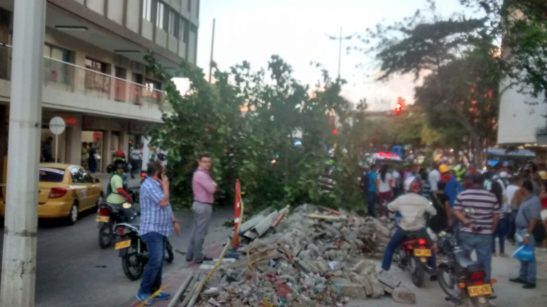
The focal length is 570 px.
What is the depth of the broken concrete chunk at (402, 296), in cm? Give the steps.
Edge pixels: (391, 294), (415, 296)
Actual span: about 31.7 cm
Span in the image = sqrt((415 - 391)^2 + (296 - 294)^2) = 24 px
Depth = focal length * actual span / span in the image = 570 * 31.7 / 24 = 752.9 cm
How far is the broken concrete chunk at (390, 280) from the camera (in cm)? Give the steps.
Edge pixels: (379, 272), (398, 287)
Actual span: about 33.8 cm
Span in the image = sqrt((398 - 379)^2 + (287 - 272)^2) = 24 px
Depth = focal length * actual span / span in the image = 570 * 33.8 / 24 = 802.8 cm
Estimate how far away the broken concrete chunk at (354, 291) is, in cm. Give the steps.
Edge pixels: (339, 289), (364, 291)
Actual span: about 33.5 cm
Span in the image = sqrt((364 - 339)^2 + (291 - 289)^2) = 25 px
Depth = focal length * actual span / span in the image = 570 * 33.5 / 25 = 763.8 cm
